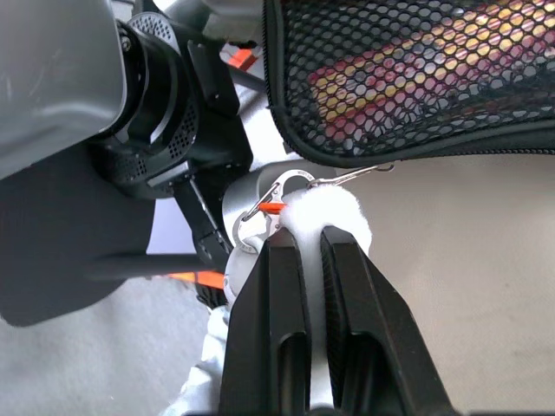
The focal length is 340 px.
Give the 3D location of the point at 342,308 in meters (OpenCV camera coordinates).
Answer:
(0.014, 0.020, 0.068)

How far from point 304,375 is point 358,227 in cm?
4.9

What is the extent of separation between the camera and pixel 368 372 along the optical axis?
2.56 inches

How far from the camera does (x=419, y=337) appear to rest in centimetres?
6.4

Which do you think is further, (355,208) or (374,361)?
(355,208)

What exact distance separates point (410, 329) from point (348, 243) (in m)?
0.02

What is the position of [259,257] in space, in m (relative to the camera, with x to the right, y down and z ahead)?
(-0.003, 0.012, 0.082)

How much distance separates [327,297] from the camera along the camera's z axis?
0.08m

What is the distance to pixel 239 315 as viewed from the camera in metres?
0.07

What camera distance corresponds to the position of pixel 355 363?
0.215 feet

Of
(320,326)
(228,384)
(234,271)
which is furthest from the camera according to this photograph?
(234,271)

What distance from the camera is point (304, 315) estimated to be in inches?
2.63

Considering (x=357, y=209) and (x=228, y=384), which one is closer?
(x=228, y=384)

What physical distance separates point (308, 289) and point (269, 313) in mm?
21

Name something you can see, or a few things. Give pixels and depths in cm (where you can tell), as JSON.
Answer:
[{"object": "white pom-pom charm", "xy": [326, 208], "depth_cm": 9.7}, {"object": "mesh", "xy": [416, 61]}]

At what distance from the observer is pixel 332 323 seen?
0.241ft

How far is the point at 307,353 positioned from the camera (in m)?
0.07
